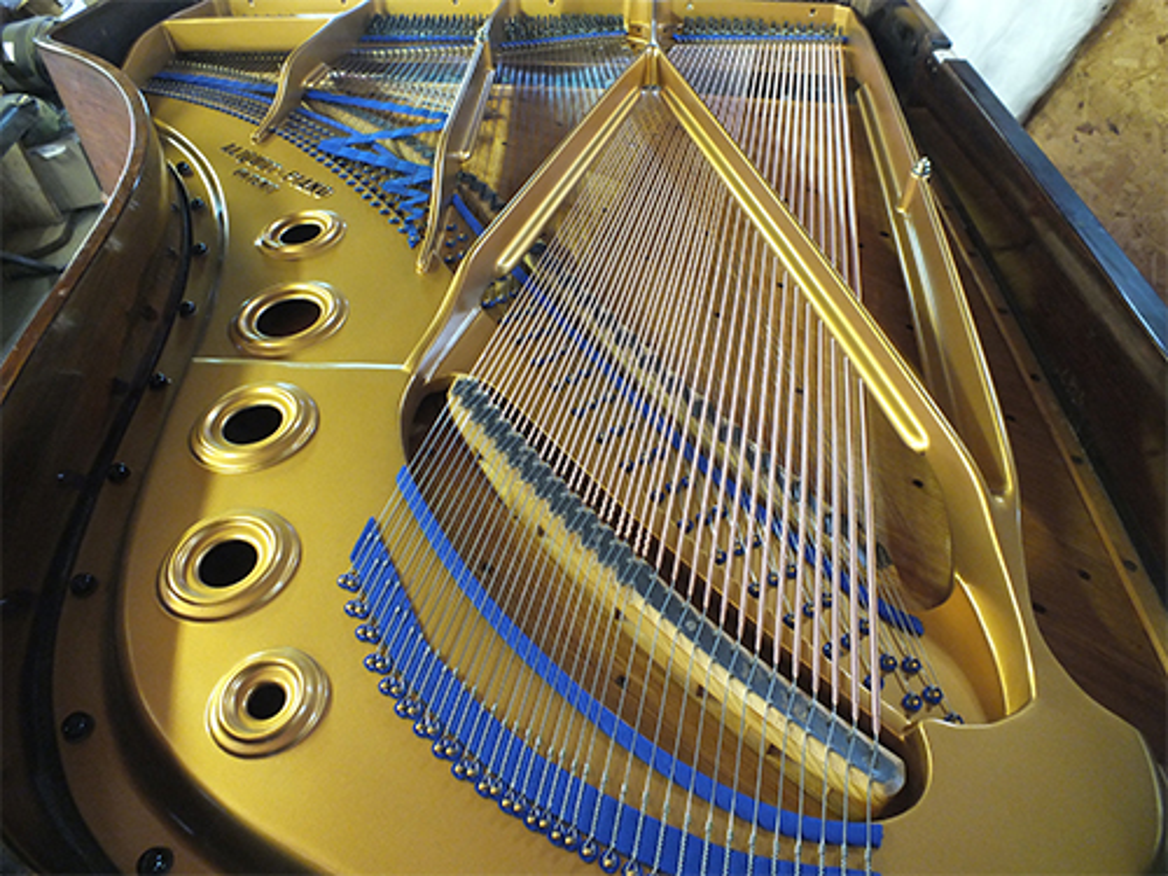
Judging from the image, how far is the blue felt strip near (603, 713) from the engraved script logo near (272, 174)?
[A] 963 mm
[B] 10150 mm
[C] 4629 mm
[D] 2112 mm
Answer: [A] 963 mm
need width of the blue felt strip near (603, 713)
[A] 100 mm
[B] 54 mm
[C] 16 mm
[D] 29 mm
Answer: [C] 16 mm
From the camera, how far is the engraved script logo?
[A] 647 mm
[B] 1320 mm
Answer: [B] 1320 mm
